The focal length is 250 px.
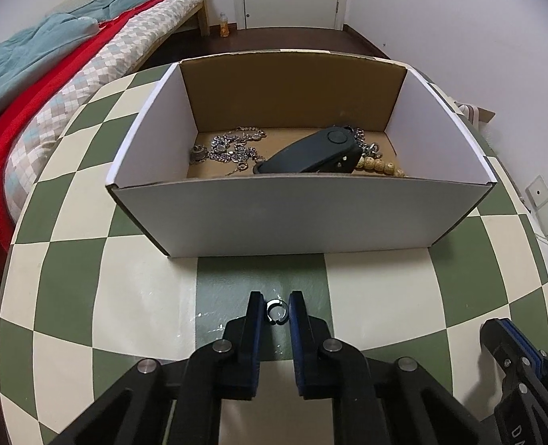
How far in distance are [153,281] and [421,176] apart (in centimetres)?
19.0

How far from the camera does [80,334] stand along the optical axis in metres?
0.11

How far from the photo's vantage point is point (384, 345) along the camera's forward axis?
11.2cm

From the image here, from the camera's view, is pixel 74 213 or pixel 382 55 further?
pixel 382 55

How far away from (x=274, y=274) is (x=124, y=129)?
0.22m

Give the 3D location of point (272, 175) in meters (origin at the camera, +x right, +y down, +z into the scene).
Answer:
(0.000, -0.016, 0.080)

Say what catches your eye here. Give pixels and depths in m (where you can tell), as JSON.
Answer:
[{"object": "small silver ring", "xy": [276, 311]}, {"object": "white cardboard box", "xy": [300, 219], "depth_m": 0.104}]

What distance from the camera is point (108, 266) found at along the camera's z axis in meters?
0.14

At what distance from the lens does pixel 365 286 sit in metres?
0.13

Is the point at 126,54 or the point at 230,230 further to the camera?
the point at 126,54

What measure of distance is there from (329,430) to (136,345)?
0.379ft

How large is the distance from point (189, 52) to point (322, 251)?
184.2cm

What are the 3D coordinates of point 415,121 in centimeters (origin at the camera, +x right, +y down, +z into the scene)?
(10.3, -7.5, 14.7)

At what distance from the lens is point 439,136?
12.2 cm

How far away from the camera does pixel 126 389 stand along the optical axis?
0.05 meters

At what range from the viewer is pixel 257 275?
0.13m

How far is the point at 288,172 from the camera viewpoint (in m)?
0.11

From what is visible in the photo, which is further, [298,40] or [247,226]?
[298,40]
